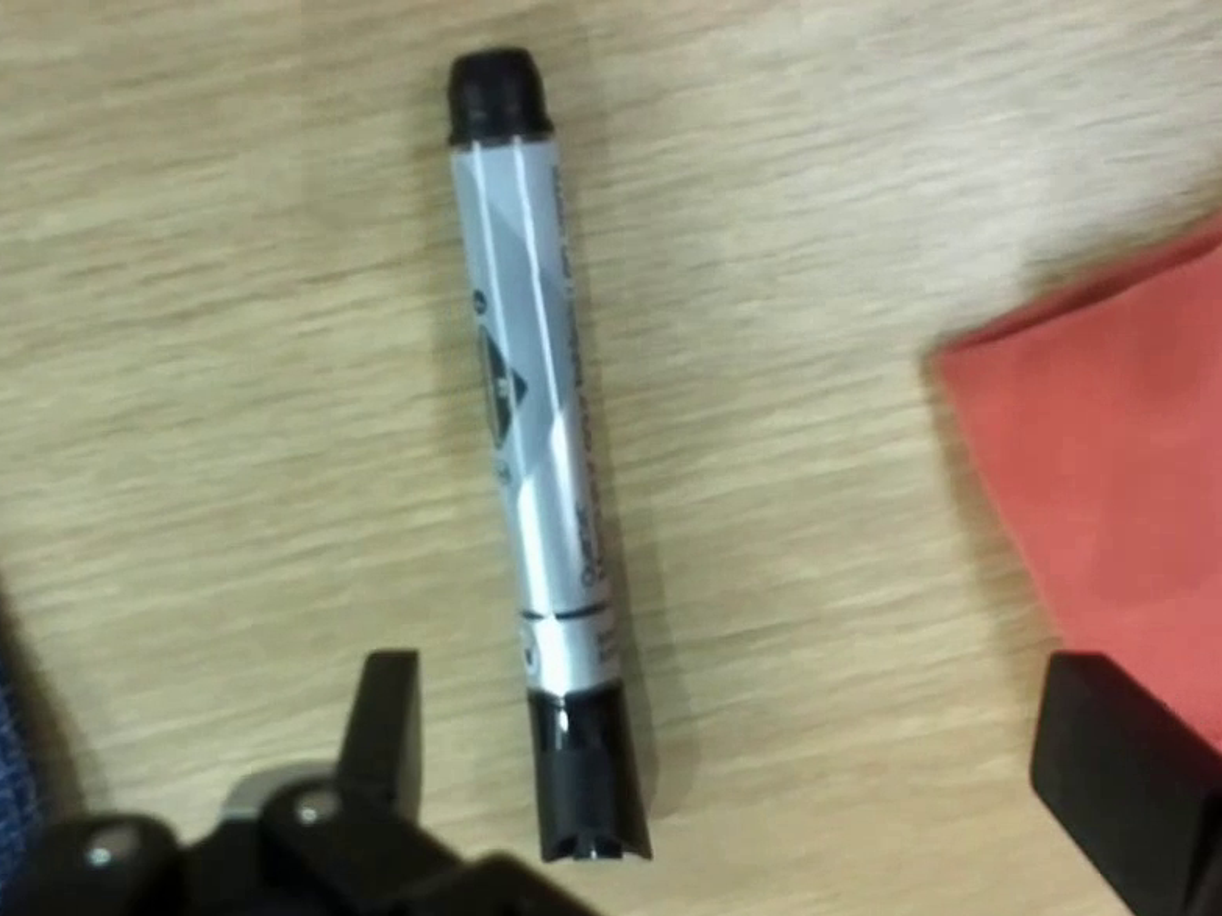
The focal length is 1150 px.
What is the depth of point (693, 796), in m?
0.21
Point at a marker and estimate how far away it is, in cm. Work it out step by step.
Pixel: (504, 138)
Edges: (495, 462), (591, 450)
Size in the image = √((591 − 495)² + (462 − 450)²) = 97 px
Actual size ≈ 1.5 cm
Depth = focal length × actual size ÷ size in the image = 1150 × 1.5 ÷ 97 = 17.8 cm
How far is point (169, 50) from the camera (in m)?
0.17
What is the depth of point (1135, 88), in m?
0.18
